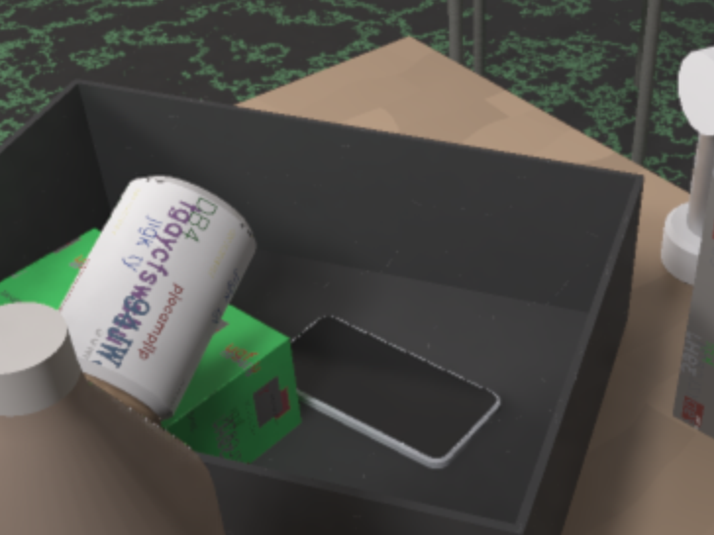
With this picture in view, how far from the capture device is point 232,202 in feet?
2.817

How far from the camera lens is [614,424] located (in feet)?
2.347

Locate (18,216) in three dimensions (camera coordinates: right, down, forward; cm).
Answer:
(-21.9, -3.2, 80.5)

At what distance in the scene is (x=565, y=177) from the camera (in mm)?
738

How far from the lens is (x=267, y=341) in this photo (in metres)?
0.686

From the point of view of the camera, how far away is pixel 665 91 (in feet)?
8.761

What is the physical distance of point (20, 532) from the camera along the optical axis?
0.345 meters

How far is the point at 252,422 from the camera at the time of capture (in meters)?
0.693

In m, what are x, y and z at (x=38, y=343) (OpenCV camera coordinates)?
(-0.087, 0.022, 0.334)

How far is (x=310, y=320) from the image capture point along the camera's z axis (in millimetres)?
810

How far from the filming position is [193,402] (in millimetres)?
650
